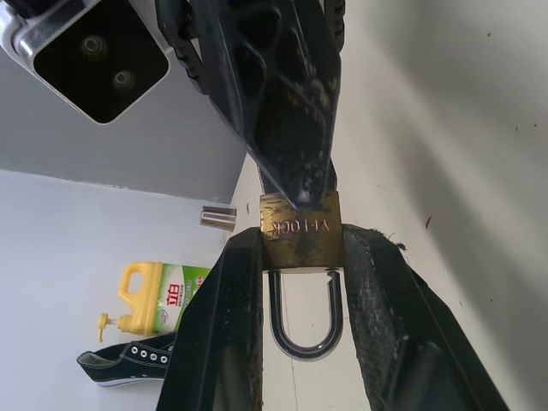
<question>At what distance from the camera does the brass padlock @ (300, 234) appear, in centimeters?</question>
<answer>9.2 cm</answer>
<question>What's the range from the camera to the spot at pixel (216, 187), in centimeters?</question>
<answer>85.9 cm</answer>
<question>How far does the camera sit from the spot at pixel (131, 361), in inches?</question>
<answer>21.6 in</answer>
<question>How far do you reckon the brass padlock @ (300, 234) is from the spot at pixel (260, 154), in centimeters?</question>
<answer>2.8 cm</answer>
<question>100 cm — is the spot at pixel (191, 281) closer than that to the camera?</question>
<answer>yes</answer>
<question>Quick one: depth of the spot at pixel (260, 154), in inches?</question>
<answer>3.0 in</answer>
